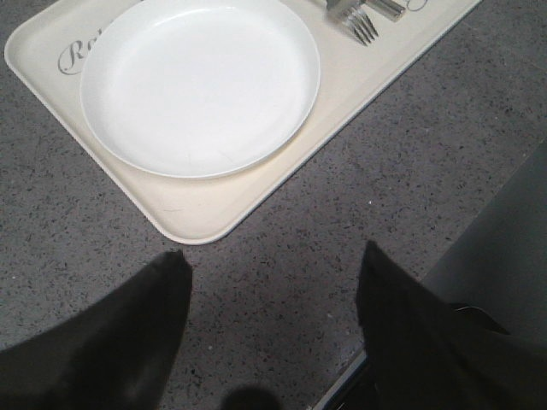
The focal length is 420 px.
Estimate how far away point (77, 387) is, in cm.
6.7
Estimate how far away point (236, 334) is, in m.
0.26
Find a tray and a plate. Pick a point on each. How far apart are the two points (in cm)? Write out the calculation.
Tray: pixel (194, 211), depth ≈ 29.5 cm
Plate: pixel (198, 87), depth ≈ 33.8 cm
Offset in the image plane ≈ 9.7 cm
Depth offset = 33.8 − 29.5 = 4.3 cm
Distance = √(offset in the image plane² + depth offset²) = √(9.7² + 4.3²) = 10.6 cm
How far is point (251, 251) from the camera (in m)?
0.28
